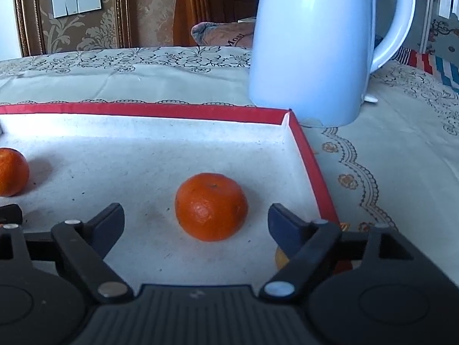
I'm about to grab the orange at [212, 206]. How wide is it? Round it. 0.04 m
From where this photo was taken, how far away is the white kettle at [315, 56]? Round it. 0.27 m
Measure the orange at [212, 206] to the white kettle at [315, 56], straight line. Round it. 0.20 m
